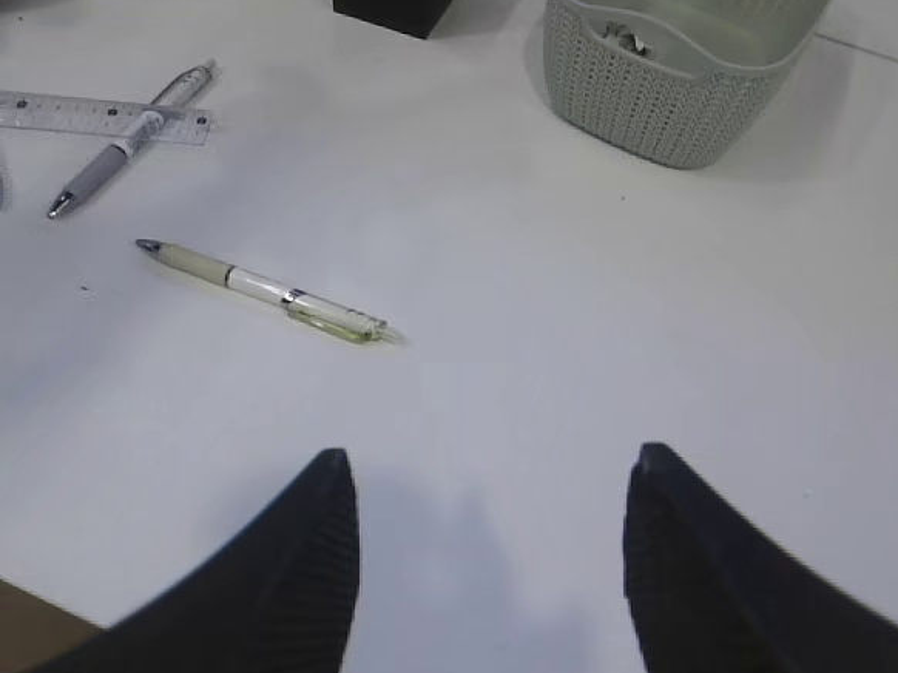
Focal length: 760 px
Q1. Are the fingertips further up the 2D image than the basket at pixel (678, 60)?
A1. No.

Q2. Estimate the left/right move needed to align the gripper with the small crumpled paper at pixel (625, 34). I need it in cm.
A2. Right: 8.2 cm.

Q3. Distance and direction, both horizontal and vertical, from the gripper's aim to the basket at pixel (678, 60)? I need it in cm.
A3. Right: 11.1 cm, up: 2.4 cm.

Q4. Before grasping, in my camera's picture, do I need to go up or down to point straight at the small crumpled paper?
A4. Up.

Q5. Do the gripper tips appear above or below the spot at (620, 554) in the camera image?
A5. Above.

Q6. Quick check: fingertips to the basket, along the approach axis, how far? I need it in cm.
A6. 33.6 cm.

